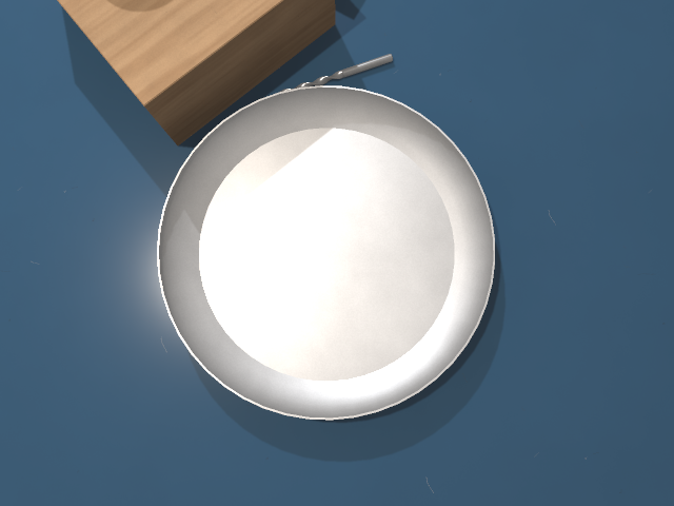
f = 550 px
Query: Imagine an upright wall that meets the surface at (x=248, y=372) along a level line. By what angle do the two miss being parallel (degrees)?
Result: 56
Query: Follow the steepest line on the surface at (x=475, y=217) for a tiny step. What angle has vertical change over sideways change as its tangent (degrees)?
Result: 44
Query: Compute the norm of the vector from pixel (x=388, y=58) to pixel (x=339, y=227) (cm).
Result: 10.6
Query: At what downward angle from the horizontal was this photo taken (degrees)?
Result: 81
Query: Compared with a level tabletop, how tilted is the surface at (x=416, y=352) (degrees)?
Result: 28
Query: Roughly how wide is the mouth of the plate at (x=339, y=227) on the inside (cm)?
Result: 17.8
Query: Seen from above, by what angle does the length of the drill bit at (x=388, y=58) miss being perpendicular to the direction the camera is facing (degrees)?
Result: 20
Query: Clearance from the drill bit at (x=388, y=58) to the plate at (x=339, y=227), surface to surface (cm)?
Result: 1.3
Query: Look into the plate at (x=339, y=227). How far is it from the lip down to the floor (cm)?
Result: 1.7
